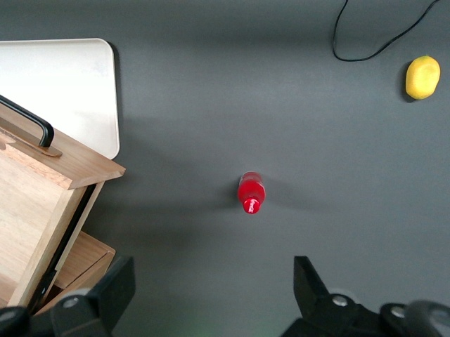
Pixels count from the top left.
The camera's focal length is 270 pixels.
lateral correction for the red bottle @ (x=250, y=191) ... right
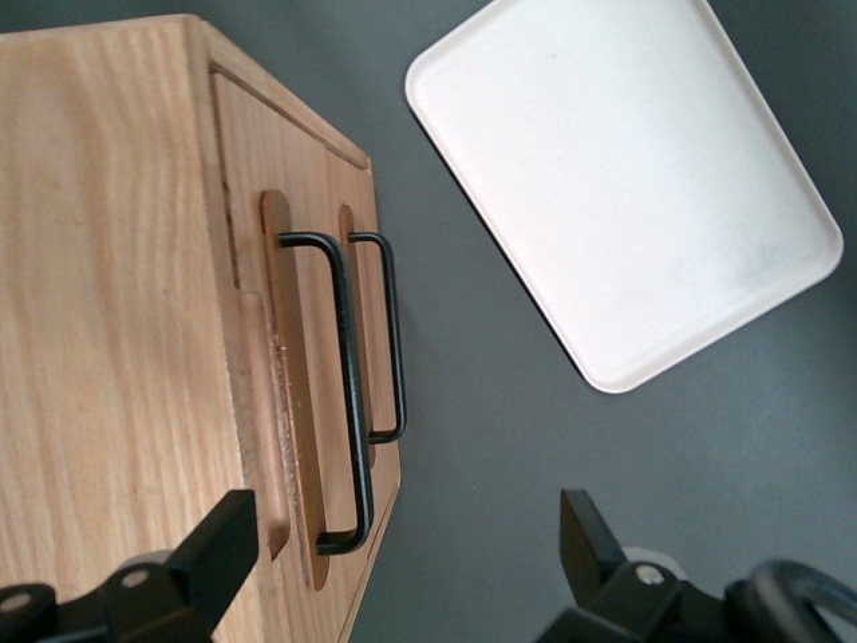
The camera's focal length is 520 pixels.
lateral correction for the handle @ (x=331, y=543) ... left
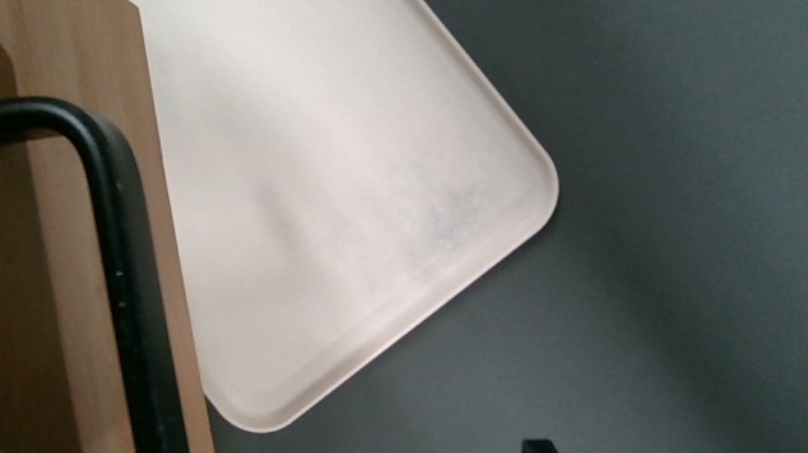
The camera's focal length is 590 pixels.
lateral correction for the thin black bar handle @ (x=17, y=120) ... left
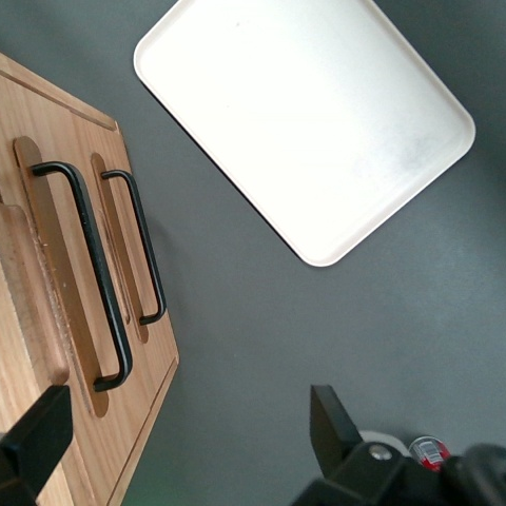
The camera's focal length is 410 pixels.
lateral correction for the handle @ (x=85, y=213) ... left
